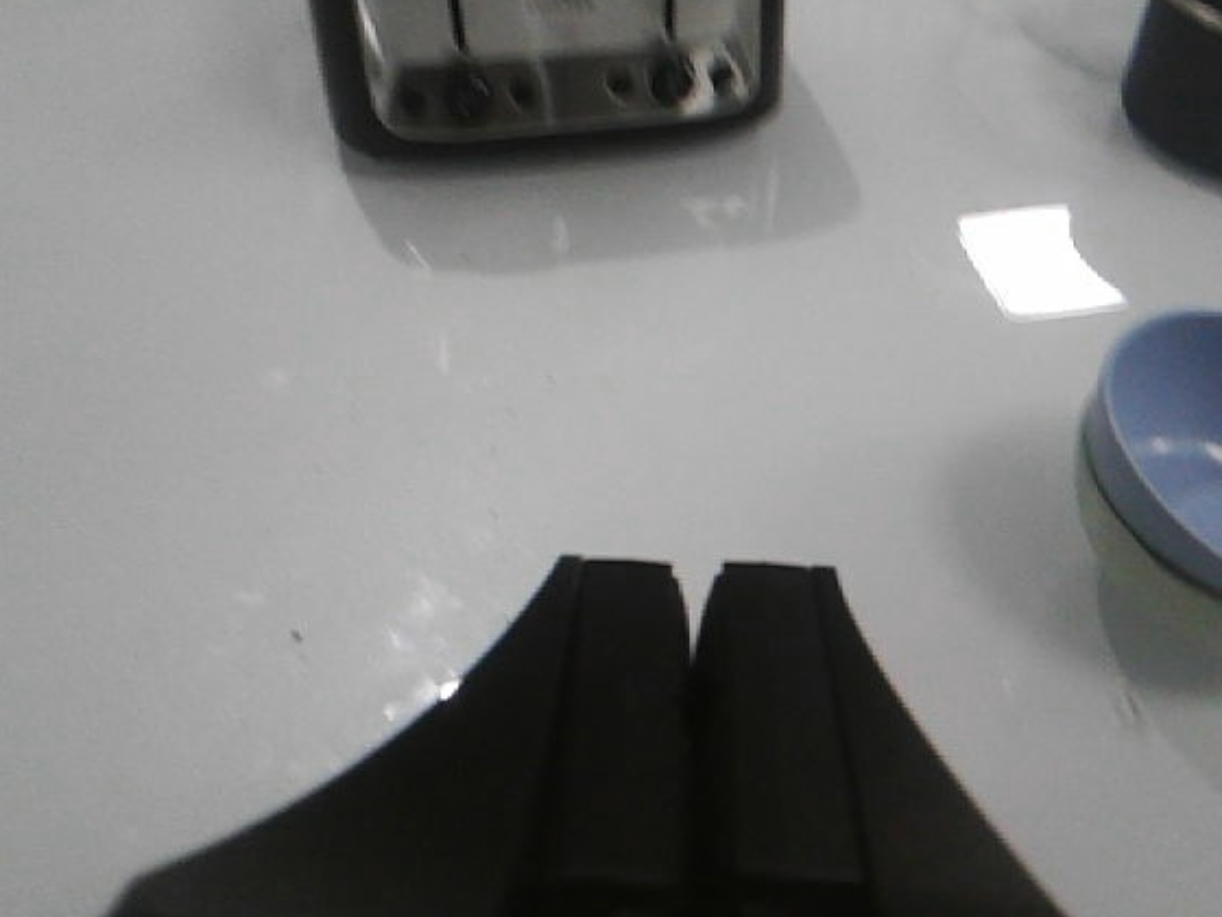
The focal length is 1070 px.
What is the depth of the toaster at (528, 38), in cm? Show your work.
Physical size ≈ 25.1 cm
Endpoints: (317, 38), (780, 38)
Size in the image = 780 - 317 = 463 px
Distance = focal length · physical size / size in the image = 1070 · 25.1 / 463 = 58.0 cm
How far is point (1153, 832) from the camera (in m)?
0.358
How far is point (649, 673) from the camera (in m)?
0.097
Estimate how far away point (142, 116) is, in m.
0.667
